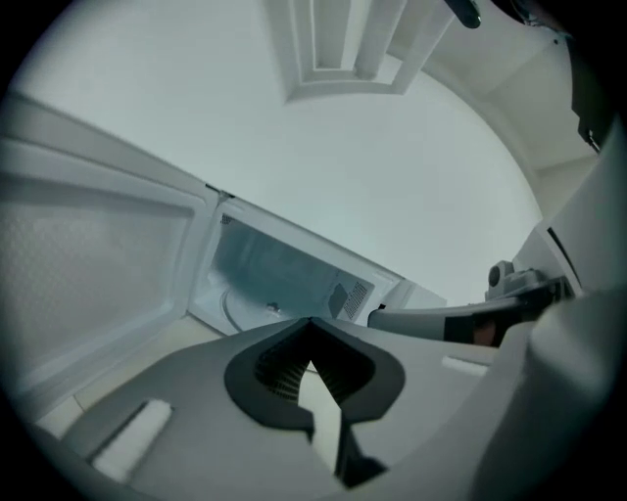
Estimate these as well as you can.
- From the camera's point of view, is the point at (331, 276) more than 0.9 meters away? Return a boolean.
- False
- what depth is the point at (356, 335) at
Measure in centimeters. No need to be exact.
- 7 centimeters
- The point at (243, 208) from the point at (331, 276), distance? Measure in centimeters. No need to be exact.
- 36 centimeters
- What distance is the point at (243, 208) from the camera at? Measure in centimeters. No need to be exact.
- 21 centimeters
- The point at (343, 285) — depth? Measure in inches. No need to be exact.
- 15 inches
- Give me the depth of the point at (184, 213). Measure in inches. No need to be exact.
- 6 inches
